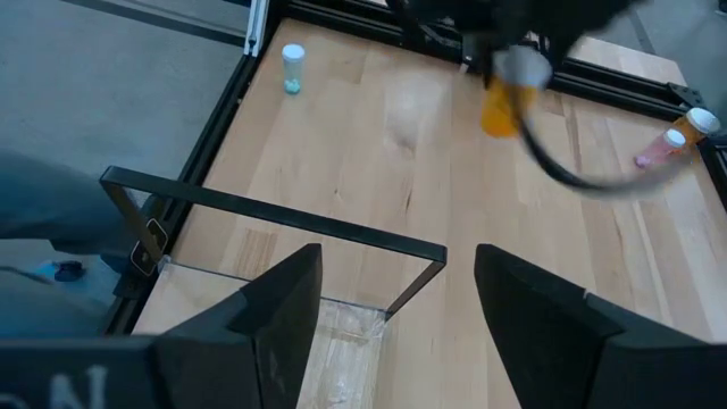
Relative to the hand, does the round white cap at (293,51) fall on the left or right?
left
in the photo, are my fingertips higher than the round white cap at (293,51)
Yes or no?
no
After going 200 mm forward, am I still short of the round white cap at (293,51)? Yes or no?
yes
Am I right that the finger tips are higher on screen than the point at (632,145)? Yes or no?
no
